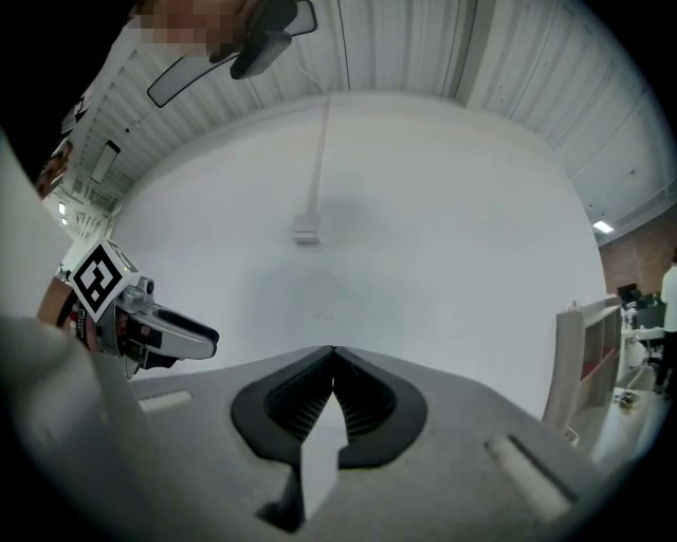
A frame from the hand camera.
- Is the spot at pixel (340, 214) less than 9 in from the camera?
- no
- In terms of depth, which comes first from the camera: the spot at pixel (218, 293) or the spot at pixel (433, 358)? Tell me briefly.
- Closer: the spot at pixel (433, 358)
- Need depth of the spot at pixel (322, 191) from the camera. Tell me briefly.
- 21.3 in from the camera.
